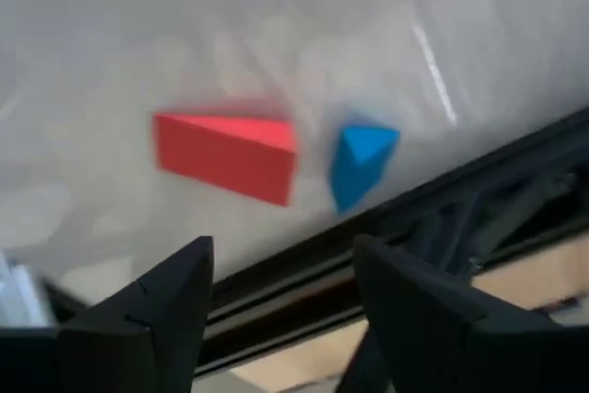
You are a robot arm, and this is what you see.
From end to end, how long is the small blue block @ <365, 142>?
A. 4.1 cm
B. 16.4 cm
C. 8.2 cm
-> A.
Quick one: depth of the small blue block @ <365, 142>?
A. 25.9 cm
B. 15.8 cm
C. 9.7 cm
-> B.
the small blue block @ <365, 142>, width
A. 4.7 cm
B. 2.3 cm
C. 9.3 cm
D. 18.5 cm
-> B.
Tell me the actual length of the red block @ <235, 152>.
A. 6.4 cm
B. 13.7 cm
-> A.
